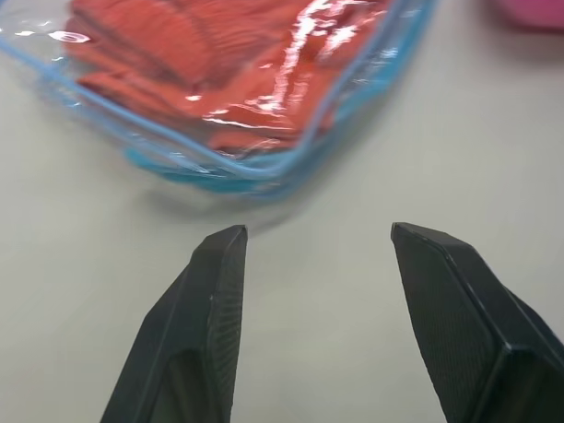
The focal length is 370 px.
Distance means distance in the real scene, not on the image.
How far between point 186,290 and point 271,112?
0.12 metres

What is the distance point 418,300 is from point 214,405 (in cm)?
4.8

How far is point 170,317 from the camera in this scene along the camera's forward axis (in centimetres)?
6.3

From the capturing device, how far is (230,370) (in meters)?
0.07

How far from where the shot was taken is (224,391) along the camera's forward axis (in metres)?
0.07

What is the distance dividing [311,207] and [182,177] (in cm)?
6.6

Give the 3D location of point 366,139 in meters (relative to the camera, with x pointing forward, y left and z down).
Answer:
(0.188, -0.044, -0.037)

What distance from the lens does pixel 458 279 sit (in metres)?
0.07

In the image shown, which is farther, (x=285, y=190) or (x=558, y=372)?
(x=285, y=190)

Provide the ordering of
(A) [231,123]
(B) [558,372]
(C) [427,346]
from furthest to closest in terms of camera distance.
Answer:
(A) [231,123]
(C) [427,346]
(B) [558,372]

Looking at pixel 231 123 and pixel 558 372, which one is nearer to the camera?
pixel 558 372

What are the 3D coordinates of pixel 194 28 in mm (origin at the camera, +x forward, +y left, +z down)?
(193, 47, -99)

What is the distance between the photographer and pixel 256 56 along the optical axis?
181 millimetres

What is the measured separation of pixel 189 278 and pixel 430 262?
0.162ft

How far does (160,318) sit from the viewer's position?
0.207 feet

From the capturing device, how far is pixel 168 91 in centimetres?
18.4

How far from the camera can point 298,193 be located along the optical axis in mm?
180

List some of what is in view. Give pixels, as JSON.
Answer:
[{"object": "orange cloth", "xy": [169, 44]}]
